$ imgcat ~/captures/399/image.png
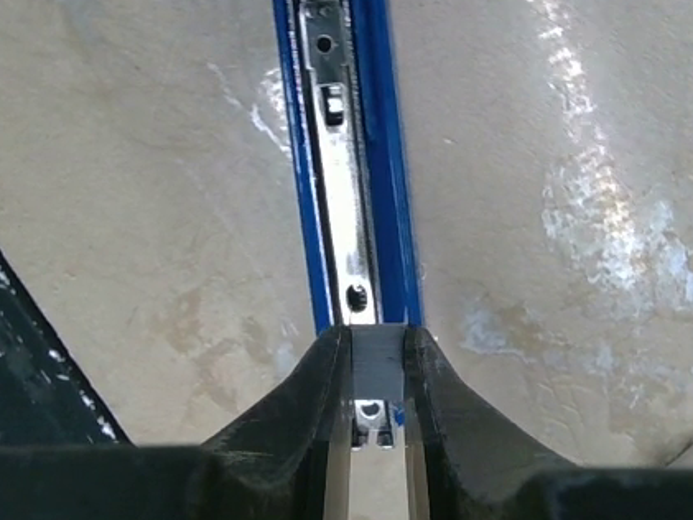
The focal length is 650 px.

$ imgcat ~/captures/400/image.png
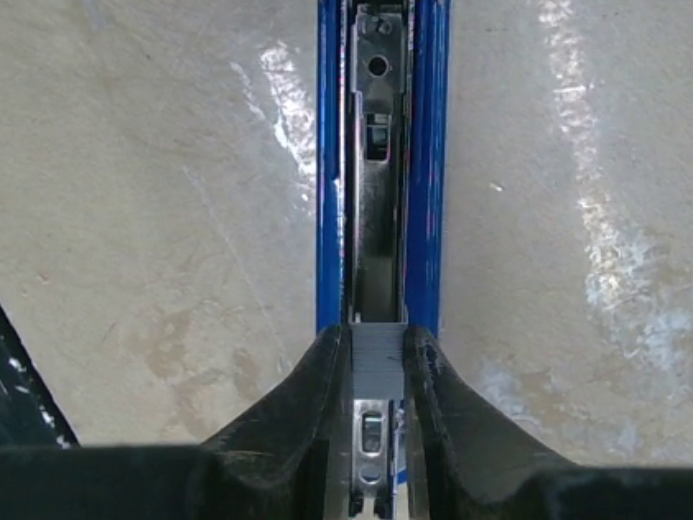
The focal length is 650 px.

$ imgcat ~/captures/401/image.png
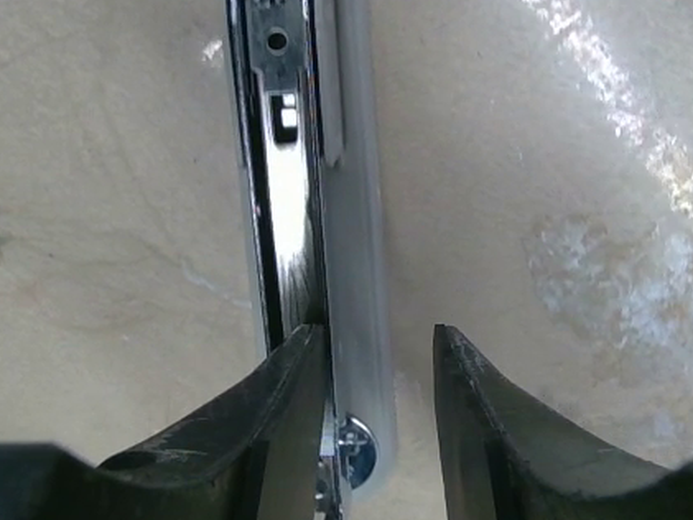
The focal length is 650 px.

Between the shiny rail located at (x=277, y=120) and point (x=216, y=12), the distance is 3.7 centimeters.
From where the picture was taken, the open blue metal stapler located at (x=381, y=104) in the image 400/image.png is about 13.9 centimeters away.
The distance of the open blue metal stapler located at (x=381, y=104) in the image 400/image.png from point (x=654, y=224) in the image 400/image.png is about 8.6 centimeters.
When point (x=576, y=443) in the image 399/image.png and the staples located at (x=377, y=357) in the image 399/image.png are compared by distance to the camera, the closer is the staples located at (x=377, y=357) in the image 399/image.png.
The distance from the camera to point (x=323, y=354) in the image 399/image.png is 12.1 centimeters.
